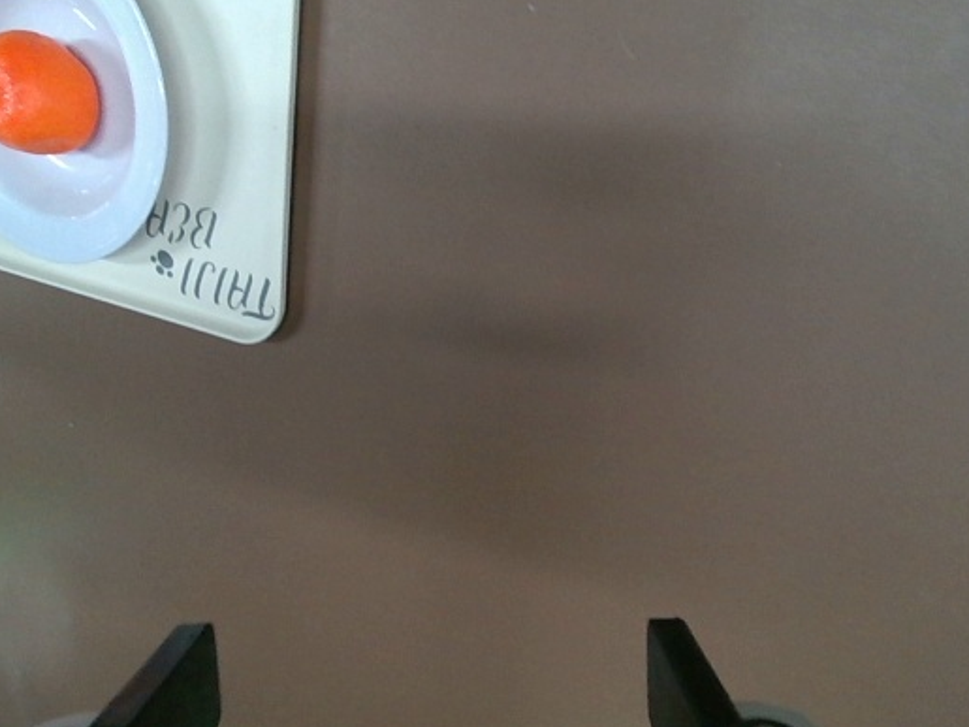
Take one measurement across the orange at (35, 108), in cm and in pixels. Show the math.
Physical size ≈ 7.5 cm
Endpoints: (35, 32), (35, 153)
Size in pixels = 153 - 32 = 121 px
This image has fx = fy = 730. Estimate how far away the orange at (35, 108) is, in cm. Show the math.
Distance from the camera = focal length · physical size / size in pixels = 730 · 7.5 / 121 = 45.2 cm
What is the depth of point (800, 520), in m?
0.414
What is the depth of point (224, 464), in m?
0.563
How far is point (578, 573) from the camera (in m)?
0.479
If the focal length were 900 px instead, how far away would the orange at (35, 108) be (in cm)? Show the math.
Distance from the camera = focal length · physical size / size in pixels = 900 · 7.5 / 121 = 55.8 cm
